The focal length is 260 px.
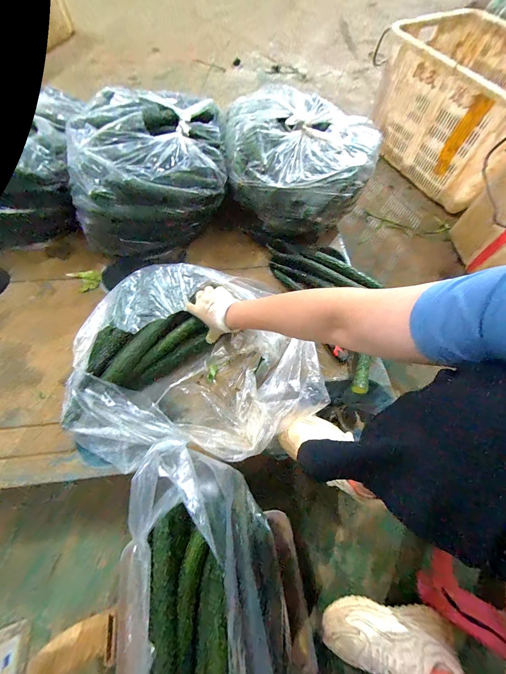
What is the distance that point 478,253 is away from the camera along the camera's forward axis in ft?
2.789

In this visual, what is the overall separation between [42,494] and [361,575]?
2.460 ft

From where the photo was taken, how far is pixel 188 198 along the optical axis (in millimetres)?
624

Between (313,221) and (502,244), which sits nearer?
(313,221)

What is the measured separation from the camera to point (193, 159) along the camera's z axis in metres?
0.607

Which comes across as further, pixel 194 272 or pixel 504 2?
pixel 504 2

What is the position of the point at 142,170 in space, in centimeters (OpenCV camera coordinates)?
(-24.8, -37.5, 57.5)

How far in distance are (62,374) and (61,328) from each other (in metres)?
0.120

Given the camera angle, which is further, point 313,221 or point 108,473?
point 313,221

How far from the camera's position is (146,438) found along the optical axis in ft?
1.598

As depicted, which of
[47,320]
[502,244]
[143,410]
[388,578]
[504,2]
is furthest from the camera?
[504,2]

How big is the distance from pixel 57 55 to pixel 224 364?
2.119 m

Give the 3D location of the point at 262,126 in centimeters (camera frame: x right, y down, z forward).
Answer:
(2.4, -51.5, 62.4)

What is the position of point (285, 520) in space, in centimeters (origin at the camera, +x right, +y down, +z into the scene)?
(6.8, 38.2, 53.3)

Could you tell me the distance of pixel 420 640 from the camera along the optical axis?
0.458 m

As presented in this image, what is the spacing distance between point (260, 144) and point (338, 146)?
0.205 metres

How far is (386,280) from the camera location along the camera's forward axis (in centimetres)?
92.2

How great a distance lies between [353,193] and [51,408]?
0.891m

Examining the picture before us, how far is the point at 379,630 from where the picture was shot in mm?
469

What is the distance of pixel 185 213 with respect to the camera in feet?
2.115

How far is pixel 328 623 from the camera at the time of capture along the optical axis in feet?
1.576

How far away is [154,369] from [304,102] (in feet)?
2.551

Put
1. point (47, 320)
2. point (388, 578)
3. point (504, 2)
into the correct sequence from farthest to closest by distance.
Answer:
point (504, 2) → point (47, 320) → point (388, 578)
